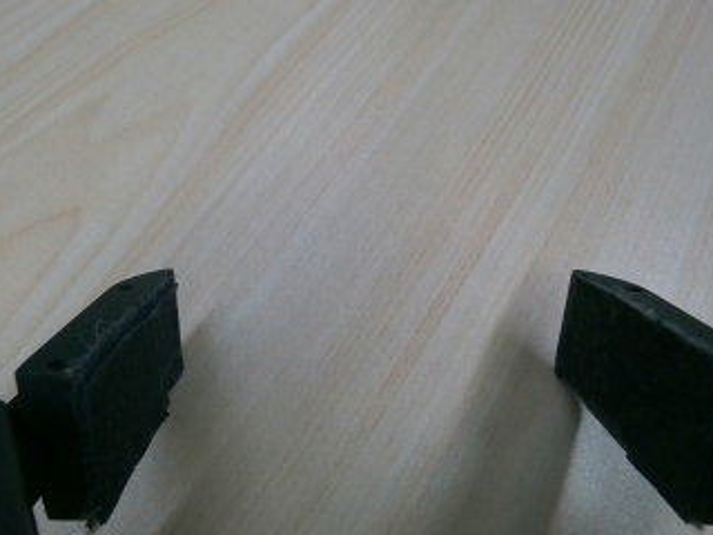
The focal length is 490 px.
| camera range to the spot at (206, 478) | 4 inches |
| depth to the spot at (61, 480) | 2 inches |
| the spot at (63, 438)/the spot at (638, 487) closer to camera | the spot at (63, 438) |
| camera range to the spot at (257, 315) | 4 inches |
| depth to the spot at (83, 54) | 5 inches |
